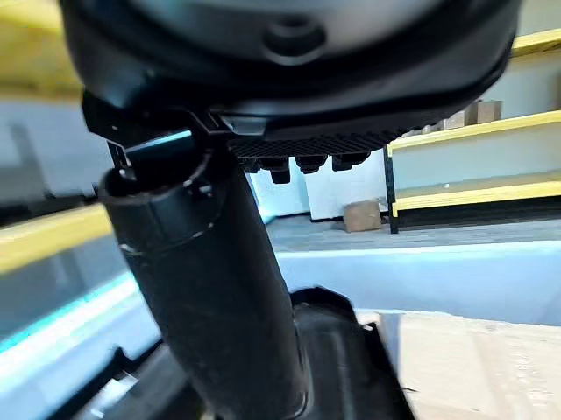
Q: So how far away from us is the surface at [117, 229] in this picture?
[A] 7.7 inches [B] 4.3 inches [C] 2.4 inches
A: C
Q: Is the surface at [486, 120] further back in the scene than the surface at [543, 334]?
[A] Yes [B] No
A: A
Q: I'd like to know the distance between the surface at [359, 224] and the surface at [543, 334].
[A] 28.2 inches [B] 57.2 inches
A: B
